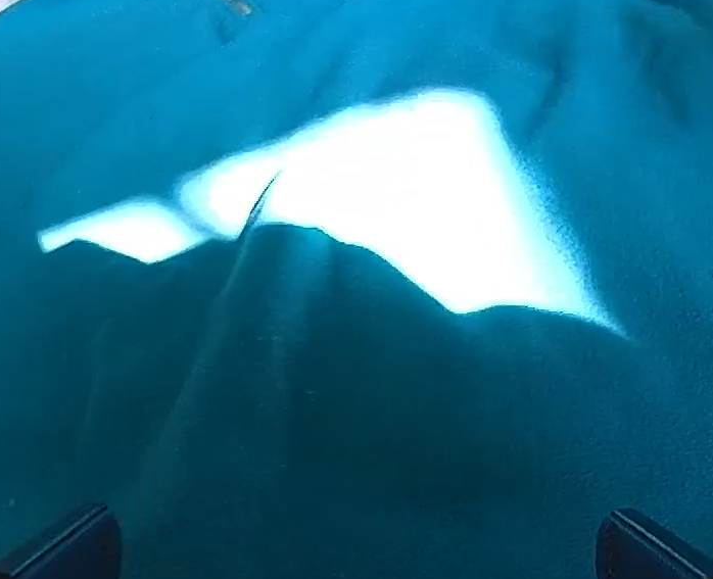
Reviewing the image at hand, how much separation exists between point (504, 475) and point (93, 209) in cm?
18.7

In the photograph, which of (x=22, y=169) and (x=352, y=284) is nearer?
(x=352, y=284)

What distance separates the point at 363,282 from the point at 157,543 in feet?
0.30

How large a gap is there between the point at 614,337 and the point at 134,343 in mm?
140

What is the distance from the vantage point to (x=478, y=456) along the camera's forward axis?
184 mm

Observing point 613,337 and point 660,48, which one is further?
point 660,48

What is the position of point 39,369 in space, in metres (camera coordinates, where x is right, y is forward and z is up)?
(-0.099, 0.222, -0.024)

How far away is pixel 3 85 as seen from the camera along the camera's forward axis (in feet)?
1.26

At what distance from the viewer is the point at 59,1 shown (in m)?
0.44

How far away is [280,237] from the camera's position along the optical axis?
22.8 cm

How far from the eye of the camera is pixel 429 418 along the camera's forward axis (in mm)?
192

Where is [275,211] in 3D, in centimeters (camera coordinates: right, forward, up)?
(-2.5, 23.2, 2.4)

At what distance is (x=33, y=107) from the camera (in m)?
0.35

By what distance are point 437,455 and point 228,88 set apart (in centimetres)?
21.7

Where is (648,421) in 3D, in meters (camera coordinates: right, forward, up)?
(0.074, 0.182, -0.033)

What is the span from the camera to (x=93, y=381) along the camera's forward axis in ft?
0.71

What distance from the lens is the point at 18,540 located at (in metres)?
0.18

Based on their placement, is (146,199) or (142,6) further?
(142,6)

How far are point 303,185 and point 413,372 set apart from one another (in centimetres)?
7.4

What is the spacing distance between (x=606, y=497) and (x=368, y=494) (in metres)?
0.06

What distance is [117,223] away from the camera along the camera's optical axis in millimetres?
275

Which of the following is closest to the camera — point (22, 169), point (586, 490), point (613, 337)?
point (586, 490)

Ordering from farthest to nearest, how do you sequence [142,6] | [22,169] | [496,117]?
1. [142,6]
2. [22,169]
3. [496,117]
